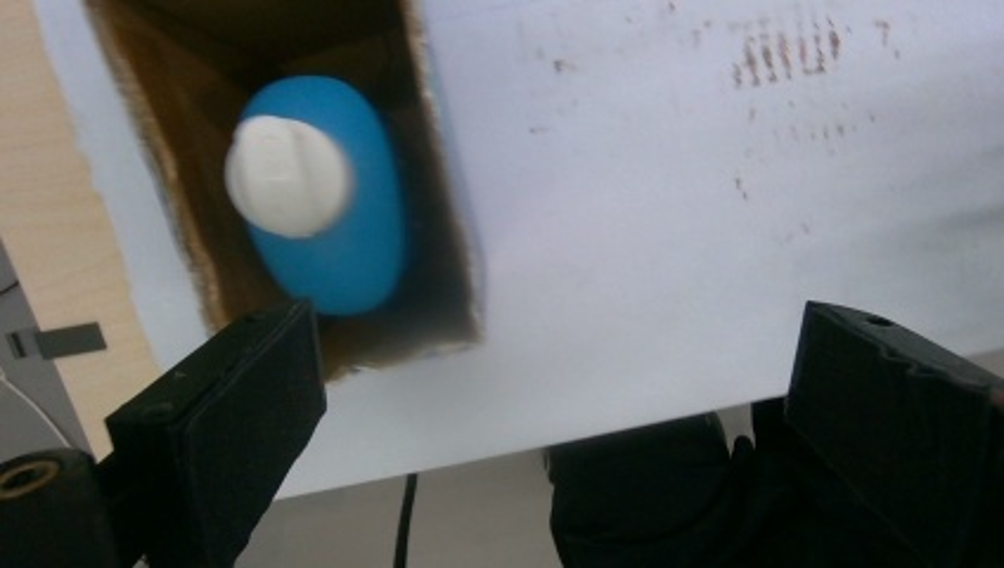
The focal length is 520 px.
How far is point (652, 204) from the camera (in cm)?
34.7
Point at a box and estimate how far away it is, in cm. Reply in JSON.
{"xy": [197, 53], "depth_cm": 21.4}
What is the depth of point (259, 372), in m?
0.08
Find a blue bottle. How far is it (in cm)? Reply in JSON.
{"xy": [311, 164], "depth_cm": 14.8}
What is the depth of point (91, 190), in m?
0.34
